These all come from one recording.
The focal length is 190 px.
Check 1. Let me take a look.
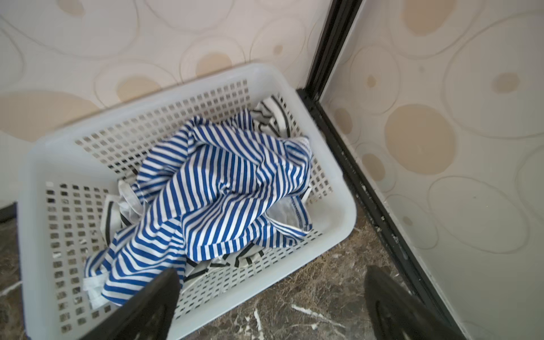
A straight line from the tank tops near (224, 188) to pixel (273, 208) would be 71 millimeters long.
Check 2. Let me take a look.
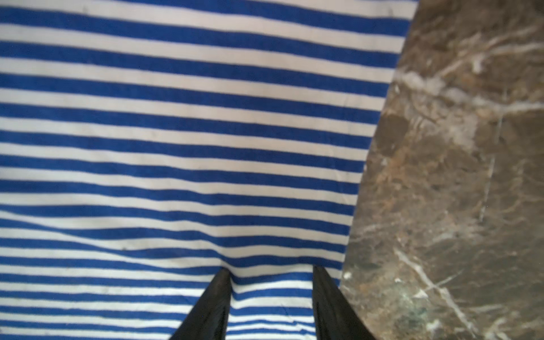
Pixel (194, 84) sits 68 millimeters from the camera.
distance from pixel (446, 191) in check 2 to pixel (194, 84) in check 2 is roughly 119 millimeters
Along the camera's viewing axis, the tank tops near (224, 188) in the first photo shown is 233 millimeters out.
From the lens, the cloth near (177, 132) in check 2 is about 73 millimeters away.
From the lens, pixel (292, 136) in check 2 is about 76 millimeters away.
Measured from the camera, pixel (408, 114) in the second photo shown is 79 millimeters away.
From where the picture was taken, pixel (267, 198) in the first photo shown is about 226 millimeters away.
